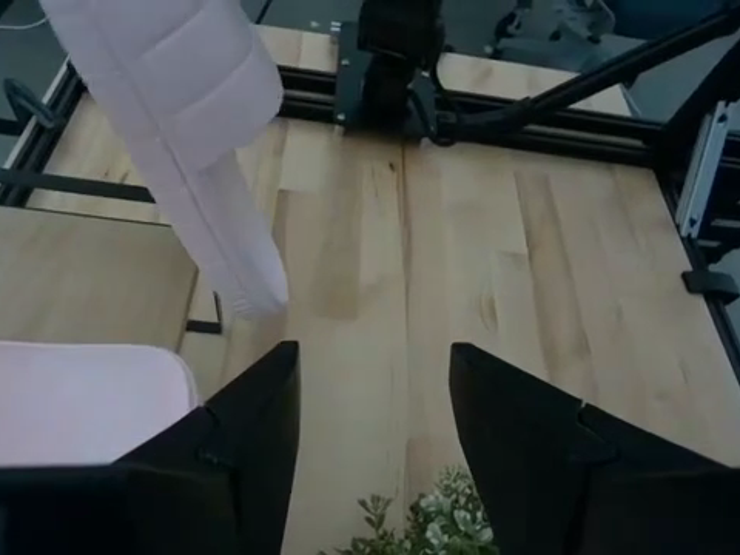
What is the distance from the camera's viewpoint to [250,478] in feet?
0.209

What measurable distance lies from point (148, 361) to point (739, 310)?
0.611 metres

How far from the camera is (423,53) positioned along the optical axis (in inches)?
21.73

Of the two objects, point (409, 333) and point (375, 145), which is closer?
point (409, 333)

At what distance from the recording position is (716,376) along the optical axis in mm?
517

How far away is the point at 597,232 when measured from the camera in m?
0.597

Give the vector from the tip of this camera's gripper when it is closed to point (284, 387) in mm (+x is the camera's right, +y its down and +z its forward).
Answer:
(-16, -2, -28)

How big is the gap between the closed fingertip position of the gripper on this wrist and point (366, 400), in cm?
33.2

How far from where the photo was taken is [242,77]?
0.188m

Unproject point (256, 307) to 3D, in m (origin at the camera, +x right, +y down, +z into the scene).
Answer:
(-0.062, 0.016, 0.267)

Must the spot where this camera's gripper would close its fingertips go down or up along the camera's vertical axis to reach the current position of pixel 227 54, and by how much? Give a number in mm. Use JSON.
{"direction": "up", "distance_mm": 102}

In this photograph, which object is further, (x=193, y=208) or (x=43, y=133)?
(x=43, y=133)

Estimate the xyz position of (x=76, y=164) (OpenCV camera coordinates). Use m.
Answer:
(-0.312, -0.120, 0.506)

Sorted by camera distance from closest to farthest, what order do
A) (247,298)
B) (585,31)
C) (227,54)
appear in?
1. (227,54)
2. (247,298)
3. (585,31)

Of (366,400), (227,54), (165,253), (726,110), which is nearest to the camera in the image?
(227,54)

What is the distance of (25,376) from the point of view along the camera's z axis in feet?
0.734

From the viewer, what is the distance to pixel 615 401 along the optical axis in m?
0.478

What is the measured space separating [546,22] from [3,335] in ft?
7.545

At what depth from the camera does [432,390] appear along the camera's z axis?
0.447 metres

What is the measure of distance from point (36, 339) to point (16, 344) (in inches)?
1.07

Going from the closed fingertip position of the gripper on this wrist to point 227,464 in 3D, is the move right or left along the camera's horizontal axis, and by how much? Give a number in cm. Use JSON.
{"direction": "left", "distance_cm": 1.8}

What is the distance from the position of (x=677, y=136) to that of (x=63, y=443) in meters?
0.707

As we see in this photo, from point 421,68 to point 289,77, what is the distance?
17.2cm

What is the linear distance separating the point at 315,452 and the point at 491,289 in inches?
9.66

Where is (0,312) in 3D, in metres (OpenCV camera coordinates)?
(-0.209, 0.020, 0.264)

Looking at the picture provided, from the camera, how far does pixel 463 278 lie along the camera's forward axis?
1.716ft

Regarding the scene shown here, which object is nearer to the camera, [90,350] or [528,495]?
[528,495]
